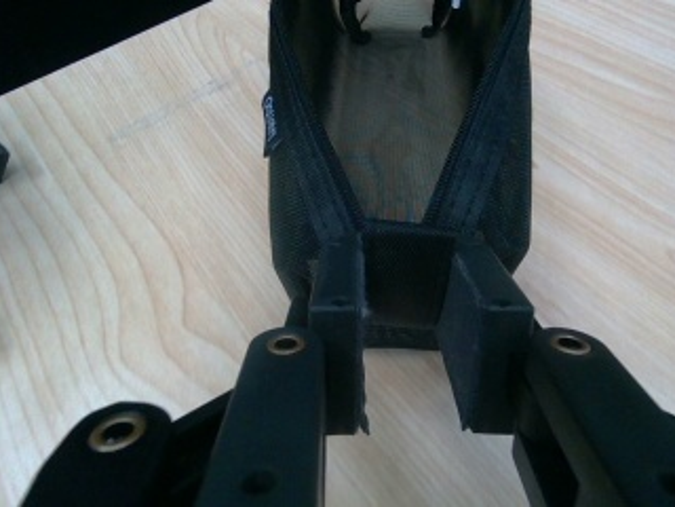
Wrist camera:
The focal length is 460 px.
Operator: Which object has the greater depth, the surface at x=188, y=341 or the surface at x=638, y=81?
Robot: The surface at x=638, y=81 is farther.
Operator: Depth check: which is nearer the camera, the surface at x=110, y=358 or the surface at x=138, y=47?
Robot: The surface at x=110, y=358 is in front.
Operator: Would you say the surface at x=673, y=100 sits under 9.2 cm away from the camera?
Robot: No.
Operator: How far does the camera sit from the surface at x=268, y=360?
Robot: 6.9 cm from the camera.
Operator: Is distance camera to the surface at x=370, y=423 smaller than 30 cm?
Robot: Yes.
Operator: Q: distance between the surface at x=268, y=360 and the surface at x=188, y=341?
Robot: They're about 11.5 cm apart.
